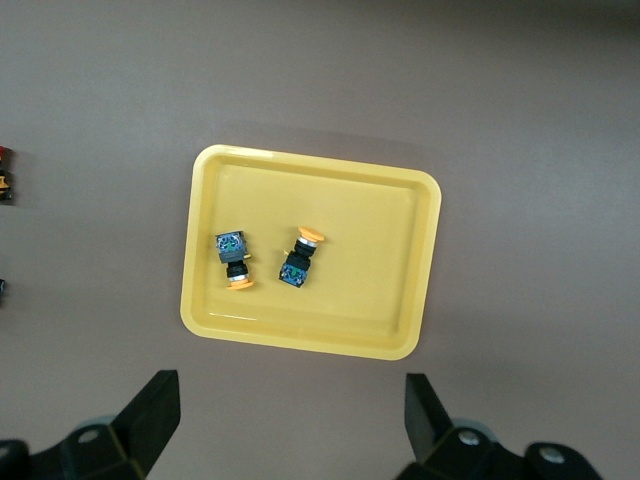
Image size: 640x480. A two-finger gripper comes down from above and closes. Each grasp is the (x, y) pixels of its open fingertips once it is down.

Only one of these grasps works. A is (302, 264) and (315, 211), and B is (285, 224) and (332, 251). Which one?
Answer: B

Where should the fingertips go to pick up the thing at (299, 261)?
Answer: [[283, 247], [318, 262]]

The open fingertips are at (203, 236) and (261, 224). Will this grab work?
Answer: No

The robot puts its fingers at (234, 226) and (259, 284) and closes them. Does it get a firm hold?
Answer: Yes

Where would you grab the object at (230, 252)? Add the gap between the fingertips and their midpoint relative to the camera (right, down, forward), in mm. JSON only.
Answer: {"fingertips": [[219, 263], [257, 252]], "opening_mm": 57, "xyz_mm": [-118, 24, 544]}

